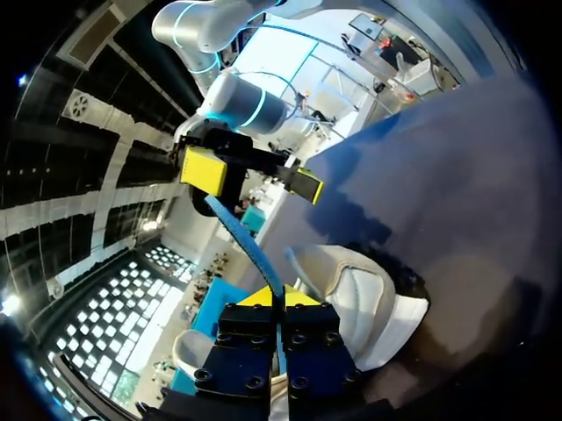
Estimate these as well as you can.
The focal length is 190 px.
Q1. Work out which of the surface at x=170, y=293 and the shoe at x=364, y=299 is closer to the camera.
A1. The shoe at x=364, y=299

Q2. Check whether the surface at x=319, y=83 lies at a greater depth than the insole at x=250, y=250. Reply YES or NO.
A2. YES

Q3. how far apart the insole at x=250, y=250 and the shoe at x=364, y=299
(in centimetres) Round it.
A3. 8 cm

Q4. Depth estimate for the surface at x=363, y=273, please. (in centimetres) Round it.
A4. 11 cm

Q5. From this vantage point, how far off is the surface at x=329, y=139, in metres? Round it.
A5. 3.09 m

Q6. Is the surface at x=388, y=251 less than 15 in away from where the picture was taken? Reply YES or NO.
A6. YES

